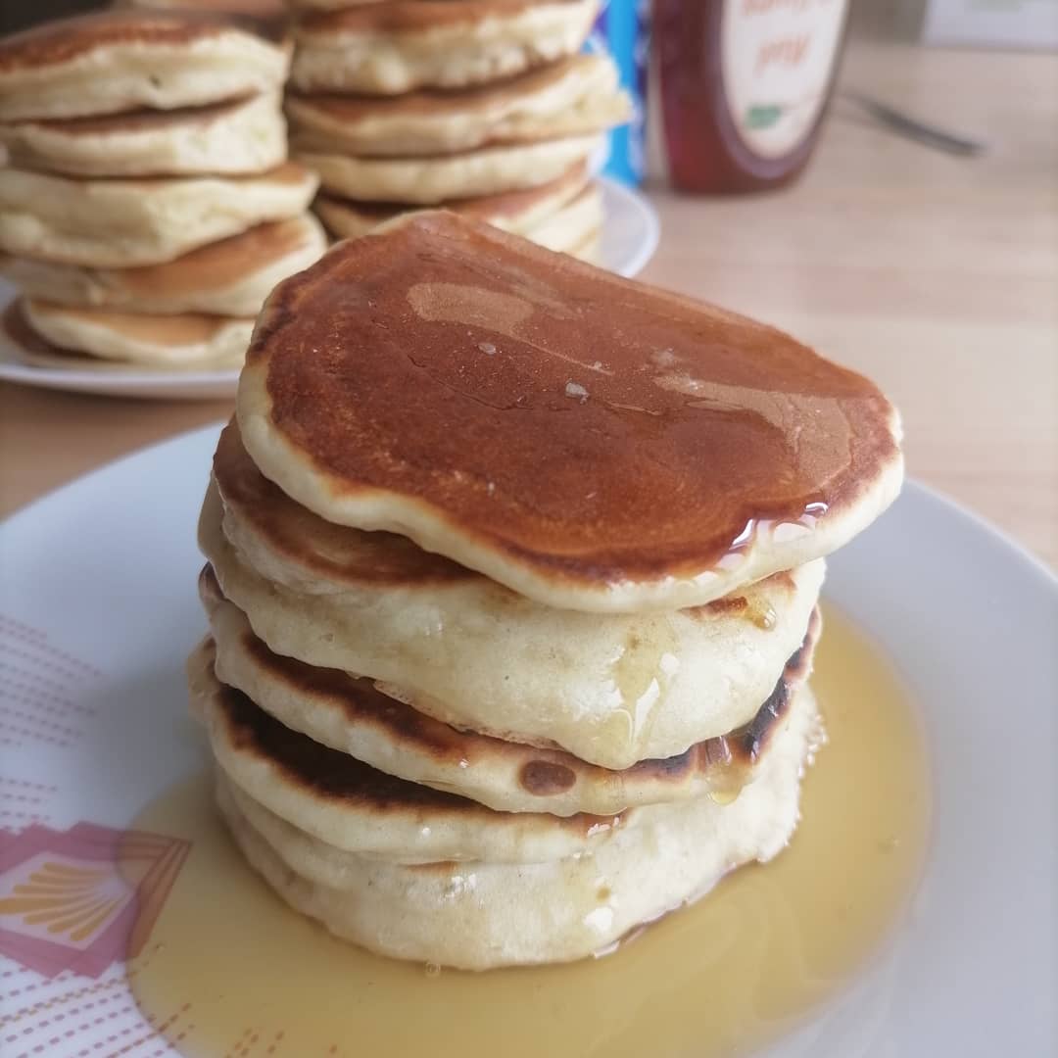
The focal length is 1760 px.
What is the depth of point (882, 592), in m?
0.352
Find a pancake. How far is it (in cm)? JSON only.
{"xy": [558, 419], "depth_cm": 26.5}
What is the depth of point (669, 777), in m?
0.271
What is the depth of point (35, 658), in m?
0.328
